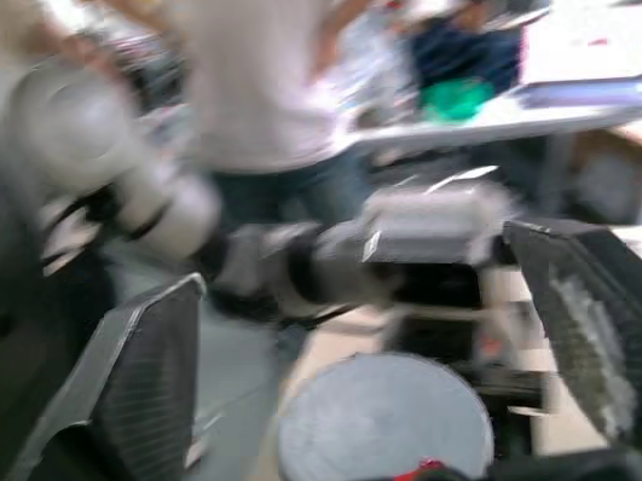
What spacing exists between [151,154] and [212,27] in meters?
0.730

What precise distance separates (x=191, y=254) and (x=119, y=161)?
0.269ft

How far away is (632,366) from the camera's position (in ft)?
0.218

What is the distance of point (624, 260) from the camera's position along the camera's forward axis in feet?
0.238

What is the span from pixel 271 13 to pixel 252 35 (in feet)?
0.181

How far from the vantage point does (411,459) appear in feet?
0.384

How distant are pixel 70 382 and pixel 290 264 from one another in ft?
0.865

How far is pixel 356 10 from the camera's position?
98.6 cm

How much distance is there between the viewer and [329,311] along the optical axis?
349 mm

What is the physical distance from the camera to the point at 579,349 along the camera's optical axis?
0.078 m

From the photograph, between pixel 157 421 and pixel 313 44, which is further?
pixel 313 44

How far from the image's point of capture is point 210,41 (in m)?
0.939

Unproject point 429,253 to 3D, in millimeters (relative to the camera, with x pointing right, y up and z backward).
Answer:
(48, -5, -214)

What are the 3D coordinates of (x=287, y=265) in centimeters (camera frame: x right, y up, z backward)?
(-2.4, -1.7, -33.3)

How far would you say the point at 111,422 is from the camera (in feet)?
0.217

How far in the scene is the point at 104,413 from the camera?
65 millimetres

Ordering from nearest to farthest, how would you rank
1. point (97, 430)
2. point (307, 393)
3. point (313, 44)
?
point (97, 430) → point (307, 393) → point (313, 44)

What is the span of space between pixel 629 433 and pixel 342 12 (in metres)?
1.041

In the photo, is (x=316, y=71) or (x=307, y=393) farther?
(x=316, y=71)

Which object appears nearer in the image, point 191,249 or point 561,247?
point 561,247

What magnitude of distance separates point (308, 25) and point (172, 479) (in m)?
0.998

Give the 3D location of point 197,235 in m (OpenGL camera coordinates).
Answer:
(-0.085, 0.004, -0.328)

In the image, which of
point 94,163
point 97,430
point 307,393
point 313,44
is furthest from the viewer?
point 313,44
